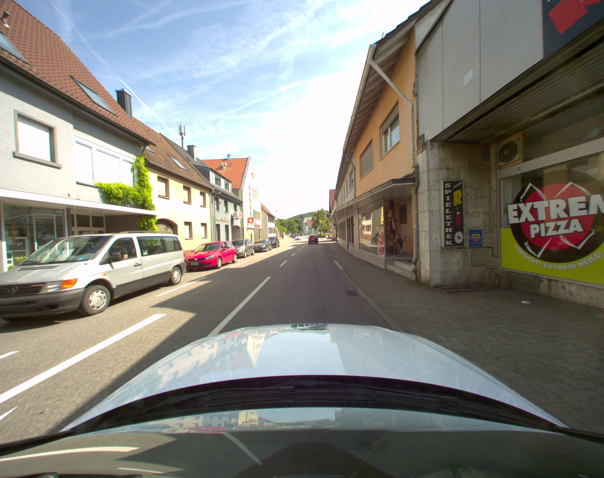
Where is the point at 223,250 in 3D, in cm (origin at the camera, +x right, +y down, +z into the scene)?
(-474, 71, 1289)

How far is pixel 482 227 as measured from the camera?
19.3 feet

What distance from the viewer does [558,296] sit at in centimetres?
412

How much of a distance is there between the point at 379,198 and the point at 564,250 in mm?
5617

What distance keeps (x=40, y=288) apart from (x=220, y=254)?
25.8ft

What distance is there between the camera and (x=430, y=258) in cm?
625

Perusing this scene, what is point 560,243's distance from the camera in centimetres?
407

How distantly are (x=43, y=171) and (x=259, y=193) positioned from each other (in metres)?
33.4

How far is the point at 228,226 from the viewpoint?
25362 mm

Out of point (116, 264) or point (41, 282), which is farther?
point (116, 264)

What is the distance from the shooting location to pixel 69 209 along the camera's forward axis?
8.89 meters

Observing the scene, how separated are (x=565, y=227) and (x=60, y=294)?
945 cm

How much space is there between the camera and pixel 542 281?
14.4 feet

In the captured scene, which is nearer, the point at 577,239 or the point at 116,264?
the point at 577,239

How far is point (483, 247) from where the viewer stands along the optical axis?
582 cm

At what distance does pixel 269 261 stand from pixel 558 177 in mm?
12211

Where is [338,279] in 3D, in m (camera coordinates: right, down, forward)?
(1.20, 1.50, 8.27)

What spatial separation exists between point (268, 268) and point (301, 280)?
10.8 feet

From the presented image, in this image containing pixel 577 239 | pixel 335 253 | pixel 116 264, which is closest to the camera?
pixel 577 239

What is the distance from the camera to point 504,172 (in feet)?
16.7

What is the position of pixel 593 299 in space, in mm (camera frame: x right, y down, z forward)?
(4618, 980, 3636)

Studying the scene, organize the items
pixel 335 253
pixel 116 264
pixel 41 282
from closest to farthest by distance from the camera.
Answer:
1. pixel 41 282
2. pixel 116 264
3. pixel 335 253

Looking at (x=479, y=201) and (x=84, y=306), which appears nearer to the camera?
(x=84, y=306)
